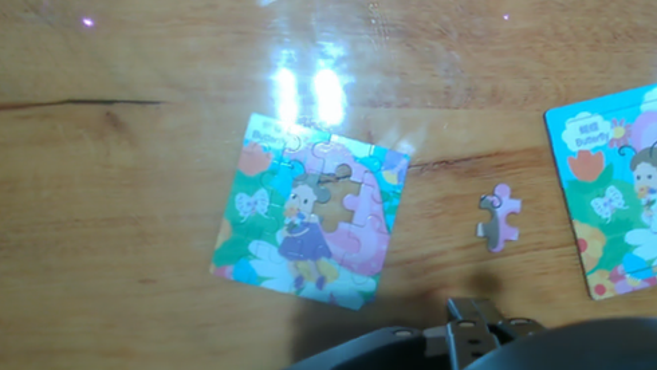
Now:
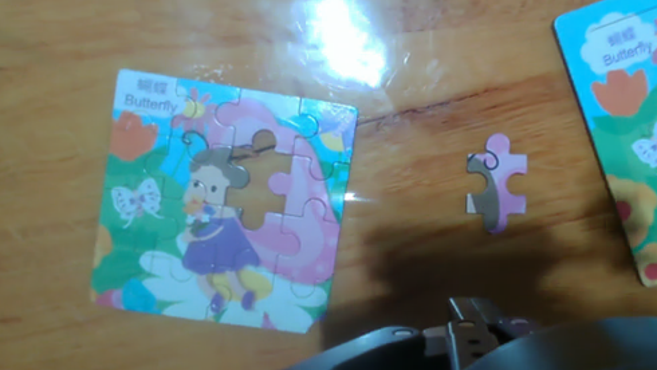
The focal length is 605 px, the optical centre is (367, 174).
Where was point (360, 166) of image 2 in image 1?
[406, 196]
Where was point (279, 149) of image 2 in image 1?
[353, 178]
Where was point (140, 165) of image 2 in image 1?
[257, 179]
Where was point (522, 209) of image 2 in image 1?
[515, 237]
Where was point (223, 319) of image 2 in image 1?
[301, 294]
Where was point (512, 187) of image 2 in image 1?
[509, 221]
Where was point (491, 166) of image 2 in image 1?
[496, 206]
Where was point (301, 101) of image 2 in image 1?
[371, 147]
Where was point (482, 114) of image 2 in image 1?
[492, 169]
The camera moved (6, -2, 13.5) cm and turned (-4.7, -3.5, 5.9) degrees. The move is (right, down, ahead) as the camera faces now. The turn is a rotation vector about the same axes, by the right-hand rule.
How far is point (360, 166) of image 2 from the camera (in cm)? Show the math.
Match in image 1: (406, 196)
Lens distortion: small
Without the rotation = (406, 196) rotated by (4.7, 3.5, -5.9) degrees = (443, 140)
Shift in x = 443 - 360 = 83 px
Pixels from centre = 443 - 367 = 76 px
Depth = (focal length * move right - pixels from centre * move ahead) / shift = (605 * 6 - 76 * 13.5) / 83 = (3630 - 1026) / 83 = 2604 / 83 = 31.4 cm
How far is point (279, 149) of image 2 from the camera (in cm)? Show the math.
Match in image 1: (353, 178)
Lens distortion: small
Without the rotation = (353, 178) rotated by (4.7, 3.5, -5.9) degrees = (388, 128)
Shift in x = 388 - 279 = 109 px
Pixels from centre = 388 - 367 = 21 px
Depth = (focal length * move right - pixels from centre * move ahead) / shift = (605 * 6 - 21 * 13.5) / 109 = (3630 - 283.5) / 109 = 3346.5 / 109 = 30.7 cm
